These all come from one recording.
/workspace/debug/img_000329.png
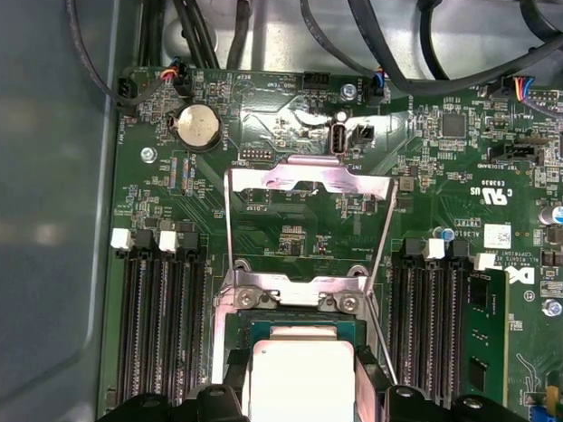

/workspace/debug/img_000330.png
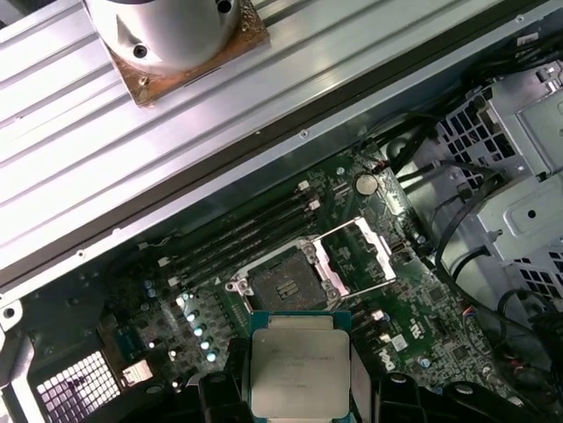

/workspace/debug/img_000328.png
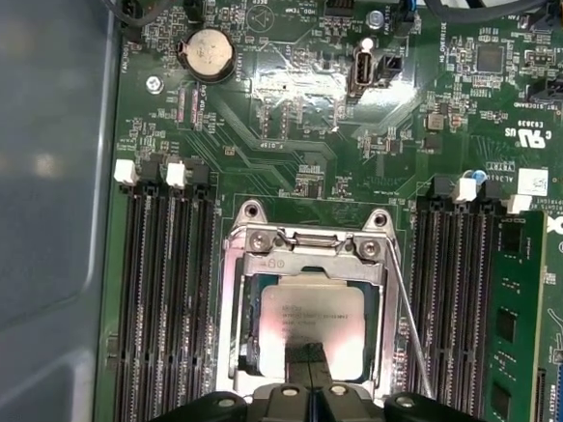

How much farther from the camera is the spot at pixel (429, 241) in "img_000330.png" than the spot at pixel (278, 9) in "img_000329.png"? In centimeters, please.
13.8 cm
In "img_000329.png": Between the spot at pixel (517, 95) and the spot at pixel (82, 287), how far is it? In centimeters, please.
20.7 cm
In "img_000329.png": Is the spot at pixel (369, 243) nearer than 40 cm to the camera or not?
yes
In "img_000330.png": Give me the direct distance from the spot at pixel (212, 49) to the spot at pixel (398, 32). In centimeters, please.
19.8 cm
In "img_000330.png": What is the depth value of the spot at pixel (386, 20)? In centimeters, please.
37.0 cm
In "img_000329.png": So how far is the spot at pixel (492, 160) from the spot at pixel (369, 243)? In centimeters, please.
7.2 cm
